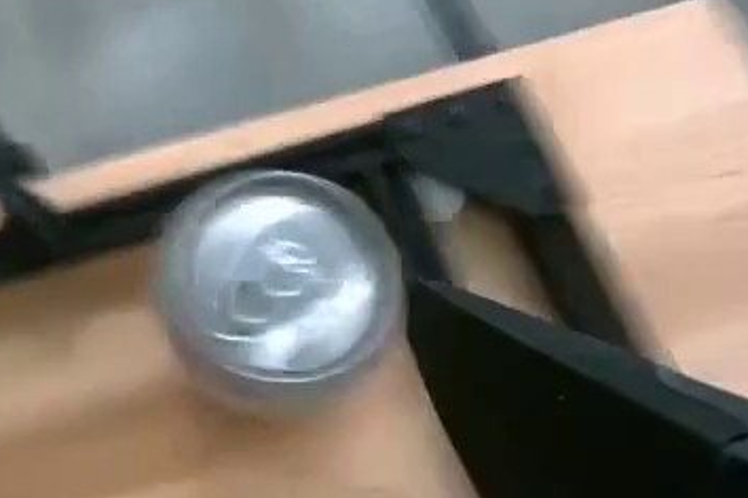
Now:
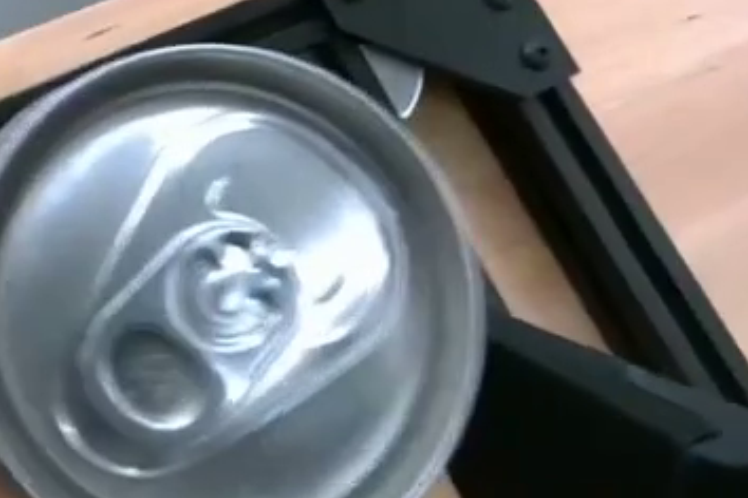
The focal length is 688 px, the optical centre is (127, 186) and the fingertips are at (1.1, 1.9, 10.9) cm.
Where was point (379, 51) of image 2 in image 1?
[428, 174]
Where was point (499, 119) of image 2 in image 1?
[524, 232]
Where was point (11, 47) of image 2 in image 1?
[186, 148]
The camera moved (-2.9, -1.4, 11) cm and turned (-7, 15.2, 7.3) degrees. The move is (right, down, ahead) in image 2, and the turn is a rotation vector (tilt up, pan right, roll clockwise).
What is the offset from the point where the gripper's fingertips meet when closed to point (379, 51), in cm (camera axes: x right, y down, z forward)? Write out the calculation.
Same point in image 1: (428, 174)
Lens distortion: small
Corrected for the turn = (428, 174) rotated by (7, -15.2, -7.3) degrees = (223, 68)
Shift in x = 223 - 379 = -156 px
Pixels from centre = 223 - 127 = 96 px
Depth = (focal length * move right - pixels from centre * move ahead) / shift = (688 * (-2.9) - 96 * 11) / (-156) = (-1995.2 - 1056) / (-156) = -3051.2 / (-156) = 19.6 cm
Right of the camera = (x - centre x) * depth / focal length = (379 - 127) * 19.6 / 688 = 7.2 cm
Down from the camera = (y - centre y) * depth / focal length = (51 - 186) * 19.6 / 688 = -3.8 cm
Offset = (right, down, depth) - fingertips = (7.2, -3.8, 19.6) - (1.1, 1.9, 10.9) = (6.1, -5.7, 8.7) cm
Between the fingers? no
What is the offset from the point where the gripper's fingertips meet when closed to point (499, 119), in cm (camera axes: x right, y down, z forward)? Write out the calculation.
Same point in image 1: (524, 232)
Lens distortion: small
Corrected for the turn = (524, 232) rotated by (7, -15.2, -7.3) degrees = (307, 112)
Shift in x = 307 - 499 = -192 px
Pixels from centre = 307 - 127 = 180 px
Depth = (focal length * move right - pixels from centre * move ahead) / shift = (688 * (-2.9) - 180 * 11) / (-192) = (-1995.2 - 1980) / (-192) = -3975.2 / (-192) = 20.7 cm
Right of the camera = (x - centre x) * depth / focal length = (499 - 127) * 20.7 / 688 = 11.2 cm
Down from the camera = (y - centre y) * depth / focal length = (119 - 186) * 20.7 / 688 = -2.0 cm
Offset = (right, down, depth) - fingertips = (11.2, -2.0, 20.7) - (1.1, 1.9, 10.9) = (10.1, -3.9, 9.8) cm
Between the fingers? no
